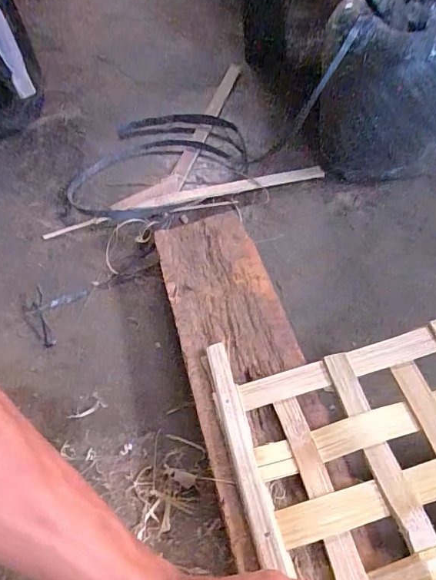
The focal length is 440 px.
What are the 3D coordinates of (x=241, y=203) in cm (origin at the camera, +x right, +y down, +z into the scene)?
(3.5, -12.0, 63.4)

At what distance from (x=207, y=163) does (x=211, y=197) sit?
87mm

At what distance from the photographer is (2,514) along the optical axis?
0.228 meters

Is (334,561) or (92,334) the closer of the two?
(334,561)

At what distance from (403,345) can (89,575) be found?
0.998ft

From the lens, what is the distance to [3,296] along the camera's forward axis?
569 millimetres

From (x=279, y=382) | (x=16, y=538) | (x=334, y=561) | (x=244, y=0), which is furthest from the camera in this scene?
(x=244, y=0)

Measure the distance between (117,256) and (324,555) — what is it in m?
0.432

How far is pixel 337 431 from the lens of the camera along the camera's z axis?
0.348 m

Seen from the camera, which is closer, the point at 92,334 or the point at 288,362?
the point at 288,362

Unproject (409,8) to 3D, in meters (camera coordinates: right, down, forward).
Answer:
(0.226, -0.328, 0.534)

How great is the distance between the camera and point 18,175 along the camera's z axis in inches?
28.75

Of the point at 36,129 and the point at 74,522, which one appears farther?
the point at 36,129

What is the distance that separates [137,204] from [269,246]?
189 millimetres

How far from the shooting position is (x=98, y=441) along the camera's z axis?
432mm

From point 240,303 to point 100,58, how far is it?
2.993 ft

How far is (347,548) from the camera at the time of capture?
0.972 ft

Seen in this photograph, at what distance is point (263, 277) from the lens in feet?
1.580

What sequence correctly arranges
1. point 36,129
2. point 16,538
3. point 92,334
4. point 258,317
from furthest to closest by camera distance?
1. point 36,129
2. point 92,334
3. point 258,317
4. point 16,538

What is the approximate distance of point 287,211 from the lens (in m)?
0.617

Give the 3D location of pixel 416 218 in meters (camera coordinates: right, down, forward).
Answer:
(0.269, -0.096, 0.586)

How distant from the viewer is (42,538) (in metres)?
0.231

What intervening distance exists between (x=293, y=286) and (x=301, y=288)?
0.010 meters
